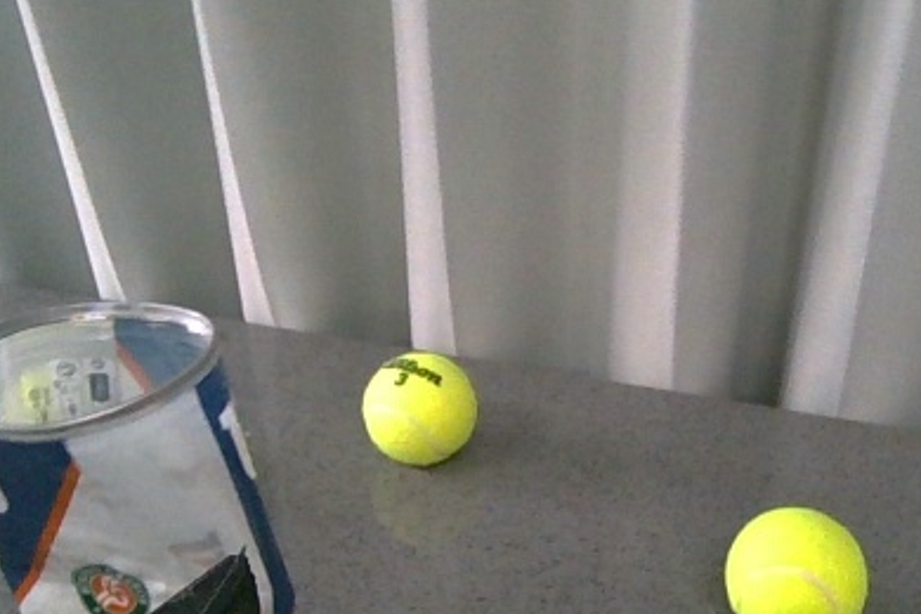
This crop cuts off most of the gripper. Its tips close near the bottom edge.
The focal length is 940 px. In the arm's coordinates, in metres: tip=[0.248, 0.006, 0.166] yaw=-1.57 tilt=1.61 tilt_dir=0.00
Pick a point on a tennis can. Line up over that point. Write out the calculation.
Tennis can: at (123, 485)
Going straight down, the gripper lands: below the image
Error right in the image ≈ -0.134 m
Error up in the image ≈ 0.143 m
Image right, in the arm's axes = (cos(yaw), sin(yaw)) = (cos(-1.57), sin(-1.57)) = (0.001, -1.000)
Image up, in the arm's axes = (-sin(yaw), cos(yaw)) = (1.000, 0.001)
Move = error right × image right + error up × image up = -0.134 × (0.001, -1.000) + 0.143 × (1.000, 0.001) = (0.143, 0.134) m
New position = tip + move = (0.248, 0.006) + (0.143, 0.134) = (0.391, 0.140) m
Distance to move = √(0.143² + 0.134²) = 0.196 m
Already lined up (within 0.02 m)? 0.196 ≥ 0.02, so no
